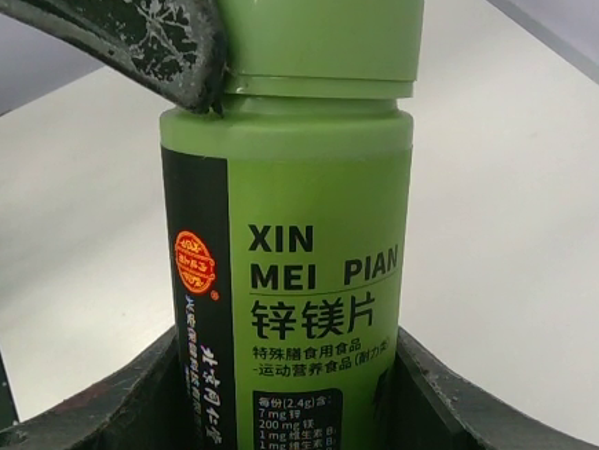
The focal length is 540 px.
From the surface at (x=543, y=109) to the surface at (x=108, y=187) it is 50.4cm.
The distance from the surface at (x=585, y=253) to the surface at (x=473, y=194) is 12.2cm.
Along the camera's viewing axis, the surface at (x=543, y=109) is 61.0cm out.
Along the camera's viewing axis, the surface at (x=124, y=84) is 72.9cm out.
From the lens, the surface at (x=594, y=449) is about 6.9cm away.
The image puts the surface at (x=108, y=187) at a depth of 63.3cm.
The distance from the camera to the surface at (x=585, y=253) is 50.6cm.
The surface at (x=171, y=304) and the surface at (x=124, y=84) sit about 34.3cm from each other.
